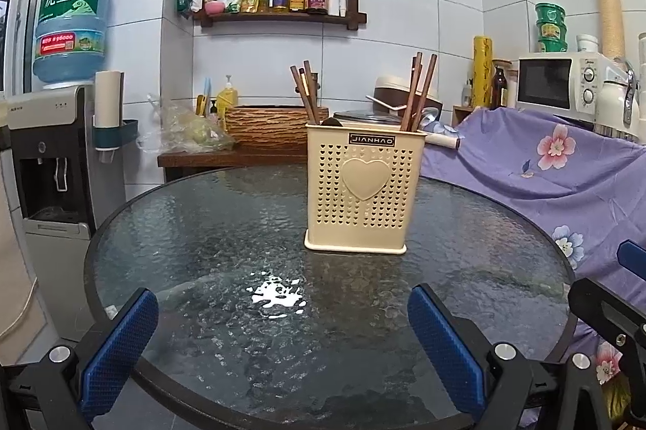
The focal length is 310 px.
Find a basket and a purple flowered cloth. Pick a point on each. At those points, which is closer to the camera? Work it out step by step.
Basket: at (362, 169), depth ≈ 34.9 cm
Purple flowered cloth: at (509, 156), depth ≈ 87.8 cm
Comparison: 34.9 < 87.8
Answer: basket
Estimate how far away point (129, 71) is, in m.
0.933
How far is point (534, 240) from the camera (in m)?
0.403
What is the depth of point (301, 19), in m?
1.217
